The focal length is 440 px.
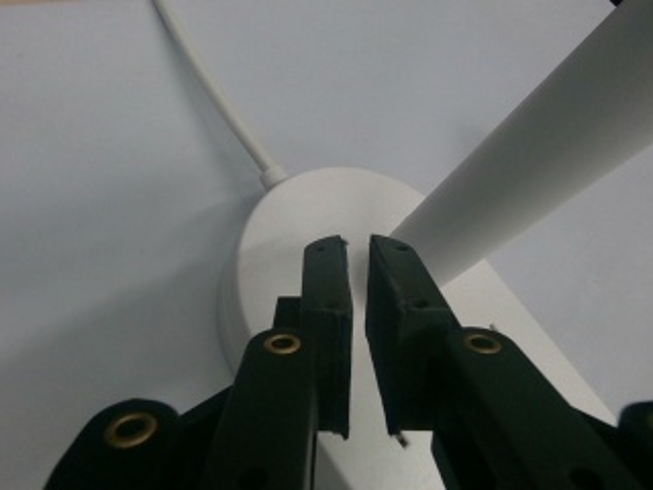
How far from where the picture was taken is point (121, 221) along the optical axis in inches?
6.14

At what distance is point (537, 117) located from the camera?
0.08 metres

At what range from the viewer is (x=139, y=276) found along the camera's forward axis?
0.489 feet

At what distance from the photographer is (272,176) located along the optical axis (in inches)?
6.58

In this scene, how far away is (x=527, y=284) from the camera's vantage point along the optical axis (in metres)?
0.22

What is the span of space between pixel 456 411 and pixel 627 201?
0.984ft

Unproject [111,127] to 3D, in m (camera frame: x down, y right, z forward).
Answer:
(-0.046, -0.085, 0.172)

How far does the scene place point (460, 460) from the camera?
6.7 cm

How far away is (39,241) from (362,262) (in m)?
0.11

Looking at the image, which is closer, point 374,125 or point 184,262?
point 184,262

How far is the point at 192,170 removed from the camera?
0.18 m

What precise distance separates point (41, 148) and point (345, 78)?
15.5 cm

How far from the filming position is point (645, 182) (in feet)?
1.06

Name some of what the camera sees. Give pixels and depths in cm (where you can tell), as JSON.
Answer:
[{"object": "white stem", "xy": [558, 143], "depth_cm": 8.2}, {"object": "white cord", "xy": [219, 107]}, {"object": "table", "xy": [35, 205], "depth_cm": 14.7}]

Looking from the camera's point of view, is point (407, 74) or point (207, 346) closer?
point (207, 346)

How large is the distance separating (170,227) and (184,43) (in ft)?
0.31

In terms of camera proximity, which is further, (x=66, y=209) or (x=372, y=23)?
(x=372, y=23)

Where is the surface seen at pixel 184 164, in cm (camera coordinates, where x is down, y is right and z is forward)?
(-3.3, -5.7, 17.7)
